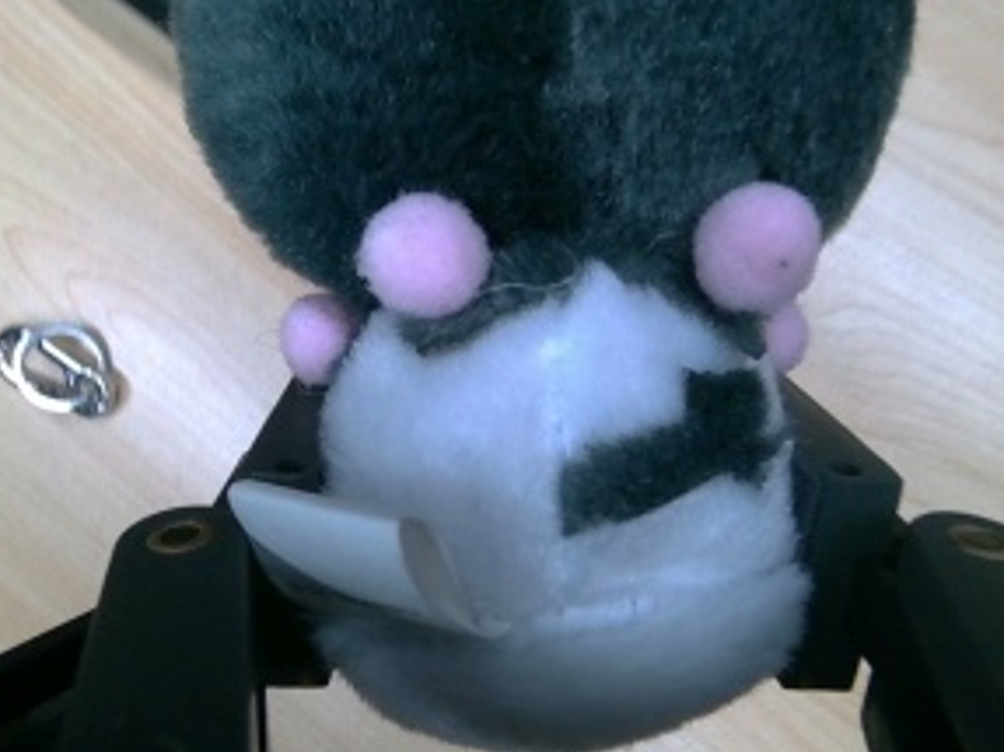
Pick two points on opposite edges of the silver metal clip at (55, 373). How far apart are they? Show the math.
Real span ≈ 3.2 cm
Opposite edges: (55, 323), (55, 410)
Span in the image = 410 - 323 = 87 px
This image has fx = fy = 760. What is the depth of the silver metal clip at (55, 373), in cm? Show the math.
Distance from the camera = focal length * real span / span in the image = 760 * 3.2 / 87 = 28.0 cm
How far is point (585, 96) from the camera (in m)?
0.06
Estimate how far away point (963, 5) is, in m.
0.24
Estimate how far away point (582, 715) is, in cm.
7.0
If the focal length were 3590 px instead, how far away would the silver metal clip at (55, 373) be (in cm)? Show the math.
Distance from the camera = focal length * real span / span in the image = 3590 * 3.2 / 87 = 132.0 cm
